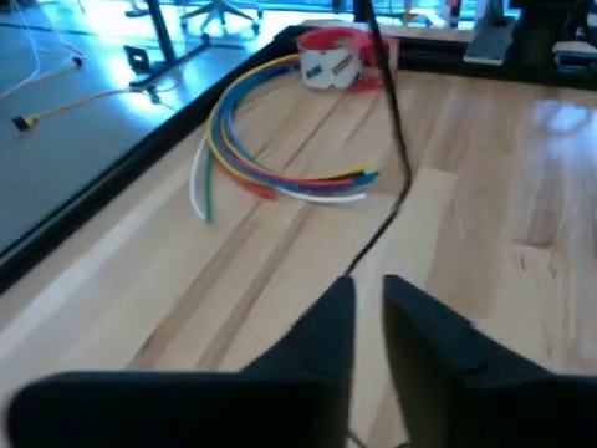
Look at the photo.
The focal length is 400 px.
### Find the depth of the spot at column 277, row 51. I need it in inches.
Around 24.9 in.

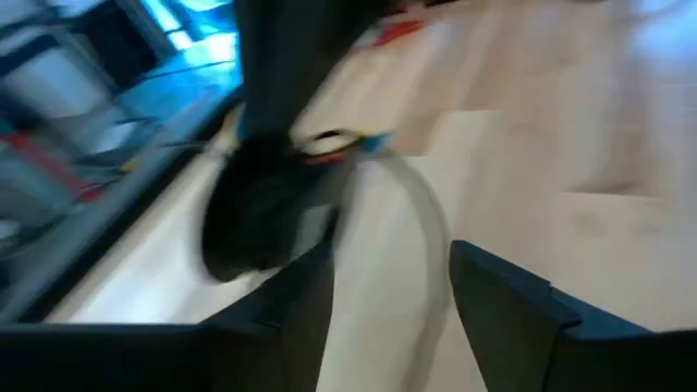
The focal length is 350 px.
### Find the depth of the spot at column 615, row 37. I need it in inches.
Around 10.8 in.

